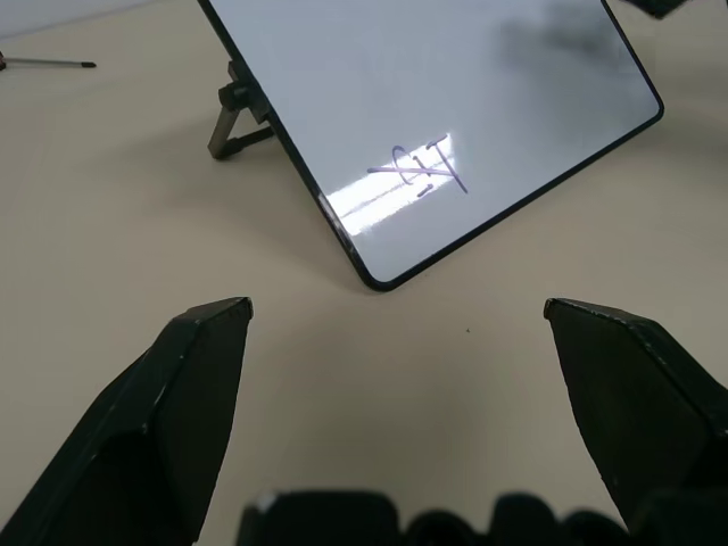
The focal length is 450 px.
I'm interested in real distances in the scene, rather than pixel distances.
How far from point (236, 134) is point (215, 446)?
307 millimetres

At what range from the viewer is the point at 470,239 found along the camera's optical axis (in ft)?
0.884

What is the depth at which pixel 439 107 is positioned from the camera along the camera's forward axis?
0.278 m

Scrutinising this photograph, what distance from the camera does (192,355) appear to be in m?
0.070

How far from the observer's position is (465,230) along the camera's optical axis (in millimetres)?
269

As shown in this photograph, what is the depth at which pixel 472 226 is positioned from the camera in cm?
27.1

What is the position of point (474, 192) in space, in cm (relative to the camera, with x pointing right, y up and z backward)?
(6.8, 5.2, -27.6)

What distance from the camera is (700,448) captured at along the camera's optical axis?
0.060m

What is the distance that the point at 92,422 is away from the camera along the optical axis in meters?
0.060

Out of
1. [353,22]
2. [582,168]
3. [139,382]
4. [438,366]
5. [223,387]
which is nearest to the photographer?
[139,382]

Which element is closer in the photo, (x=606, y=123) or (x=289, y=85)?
(x=289, y=85)

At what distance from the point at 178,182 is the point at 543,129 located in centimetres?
26.0

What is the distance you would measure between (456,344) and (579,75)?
0.240m

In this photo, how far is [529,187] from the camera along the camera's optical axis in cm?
29.3

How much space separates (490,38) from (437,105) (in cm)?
7.6

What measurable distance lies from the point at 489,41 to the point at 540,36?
1.95 inches

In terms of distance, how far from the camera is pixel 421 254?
256 mm

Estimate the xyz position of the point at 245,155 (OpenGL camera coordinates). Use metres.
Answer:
(-0.091, 0.092, -0.340)

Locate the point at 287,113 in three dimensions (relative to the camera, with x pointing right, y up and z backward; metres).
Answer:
(-0.042, 0.088, -0.241)

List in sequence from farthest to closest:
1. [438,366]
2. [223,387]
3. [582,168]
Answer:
[582,168] > [438,366] > [223,387]

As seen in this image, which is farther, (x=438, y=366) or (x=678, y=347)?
(x=438, y=366)

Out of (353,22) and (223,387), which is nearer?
(223,387)

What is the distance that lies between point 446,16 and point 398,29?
0.134 feet
